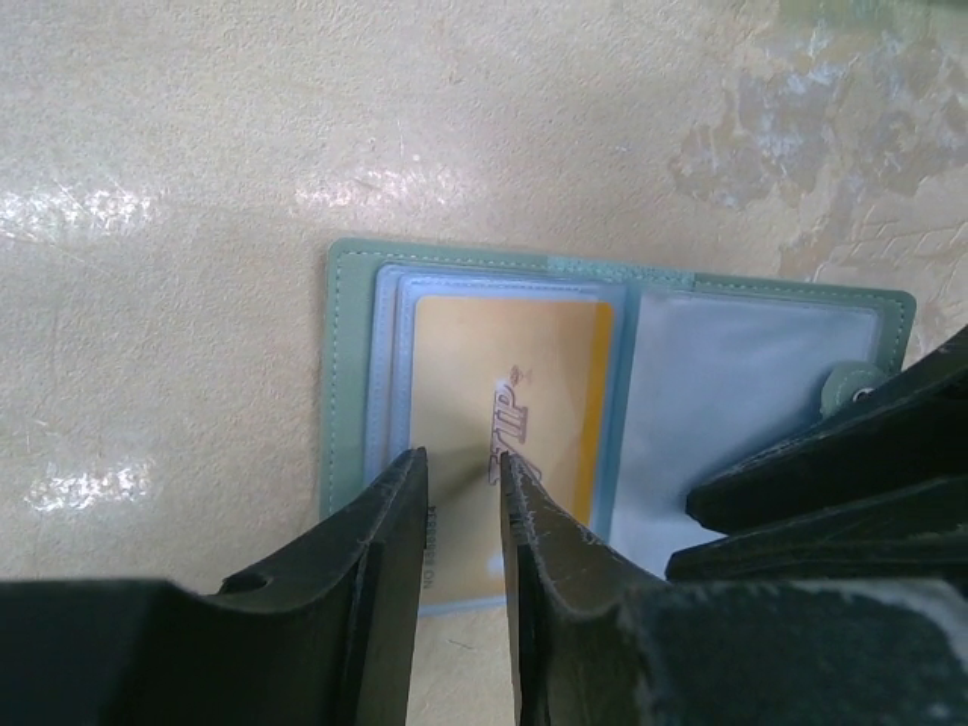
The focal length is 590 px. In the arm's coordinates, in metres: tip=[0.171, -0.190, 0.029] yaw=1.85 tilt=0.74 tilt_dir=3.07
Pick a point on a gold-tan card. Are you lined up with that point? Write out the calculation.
Gold-tan card: pixel (508, 371)
Going straight down, the gripper lands at: (446, 448)
Offset right in the picture ≈ 0.017 m
Offset up in the picture ≈ 0.021 m
Picture right, in the arm's axes = (cos(yaw), sin(yaw)) = (cos(1.85), sin(1.85)) = (-0.276, 0.961)
Picture up, in the arm's axes = (-sin(yaw), cos(yaw)) = (-0.961, -0.276)
Move = offset right × picture right + offset up × picture up = 0.017 × (-0.276, 0.961) + 0.021 × (-0.961, -0.276) = (-0.025, 0.011) m
Target = tip + move = (0.171, -0.190) + (-0.025, 0.011) = (0.146, -0.179) m
Length of the move = √((-0.025)² + 0.011²) = 0.027 m
Lined up (within 0.02 m)? 0.027 ≥ 0.02, so no
